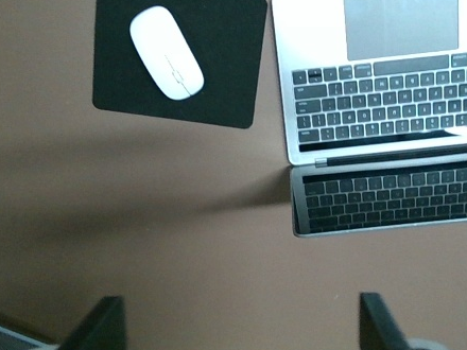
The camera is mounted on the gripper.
Prompt: Moving sideways, through which edge could the laptop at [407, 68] leave the frame after the shorter trip: right or left?
Response: right

Prompt: If x-coordinates increased from the right edge toward the left edge, would the mouse have a higher x-coordinate than the laptop?
Response: yes

Prompt: Scanning the image from right to left, would you reach the mouse before or after the gripper?
Response: after

